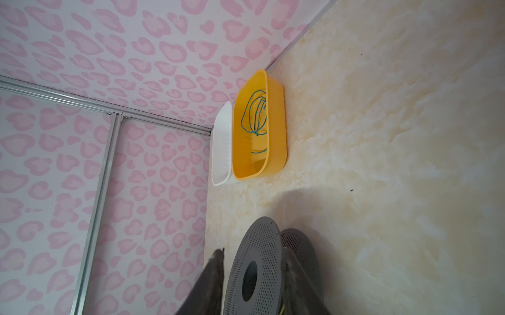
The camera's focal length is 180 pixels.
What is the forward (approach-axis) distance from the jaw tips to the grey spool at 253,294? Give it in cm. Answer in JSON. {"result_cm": 8.6}
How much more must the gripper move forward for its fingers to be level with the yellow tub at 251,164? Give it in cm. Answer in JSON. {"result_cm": 37.9}
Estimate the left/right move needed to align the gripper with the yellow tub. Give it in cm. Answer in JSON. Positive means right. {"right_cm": 0.7}
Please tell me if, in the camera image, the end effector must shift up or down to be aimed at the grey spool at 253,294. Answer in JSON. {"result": "down"}
